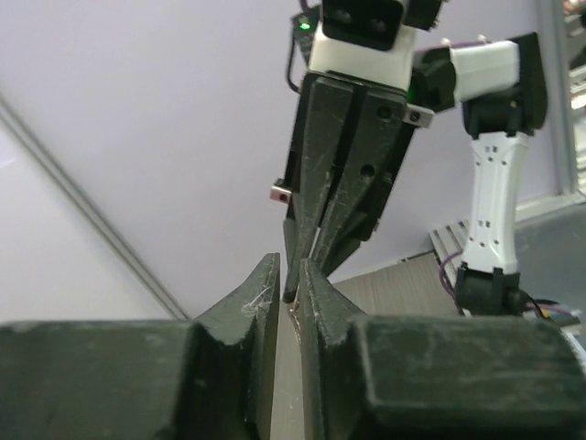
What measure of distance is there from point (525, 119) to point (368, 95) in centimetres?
38.4

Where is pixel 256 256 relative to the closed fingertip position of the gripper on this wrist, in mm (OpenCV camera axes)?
(-90, 70, 760)

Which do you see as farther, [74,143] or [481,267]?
[74,143]

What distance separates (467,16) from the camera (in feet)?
2.013

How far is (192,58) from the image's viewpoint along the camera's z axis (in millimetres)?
677

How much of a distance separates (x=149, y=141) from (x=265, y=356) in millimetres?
782

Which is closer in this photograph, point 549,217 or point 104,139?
point 549,217

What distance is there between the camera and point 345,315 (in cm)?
8.5

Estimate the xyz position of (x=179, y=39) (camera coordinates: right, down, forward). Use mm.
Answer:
(-213, -339, 663)

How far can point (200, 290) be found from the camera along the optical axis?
98.2cm

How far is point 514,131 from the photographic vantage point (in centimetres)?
46.5

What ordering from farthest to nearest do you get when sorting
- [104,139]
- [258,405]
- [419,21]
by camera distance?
1. [104,139]
2. [419,21]
3. [258,405]

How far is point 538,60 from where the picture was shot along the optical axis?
43.3 centimetres

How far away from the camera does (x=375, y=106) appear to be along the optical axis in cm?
18.6

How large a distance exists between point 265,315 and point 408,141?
0.169 metres

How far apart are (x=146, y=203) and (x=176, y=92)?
11.01 inches

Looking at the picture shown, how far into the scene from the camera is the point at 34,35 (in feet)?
2.211

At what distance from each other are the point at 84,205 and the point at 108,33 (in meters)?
0.391

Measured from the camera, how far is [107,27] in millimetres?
659

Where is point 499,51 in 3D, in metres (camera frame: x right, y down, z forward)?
(0.238, -0.196, 0.409)

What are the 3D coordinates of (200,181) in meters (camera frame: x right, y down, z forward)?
(-0.209, -0.090, 0.812)

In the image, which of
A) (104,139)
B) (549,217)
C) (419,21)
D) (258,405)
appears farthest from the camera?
(104,139)

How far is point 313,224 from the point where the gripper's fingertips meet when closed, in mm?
45

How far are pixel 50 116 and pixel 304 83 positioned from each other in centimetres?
77.5

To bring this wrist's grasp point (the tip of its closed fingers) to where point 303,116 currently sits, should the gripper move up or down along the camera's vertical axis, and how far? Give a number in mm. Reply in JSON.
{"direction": "up", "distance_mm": 78}

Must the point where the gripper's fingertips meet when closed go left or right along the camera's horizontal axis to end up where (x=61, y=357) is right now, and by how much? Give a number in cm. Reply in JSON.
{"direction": "left", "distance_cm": 1.9}
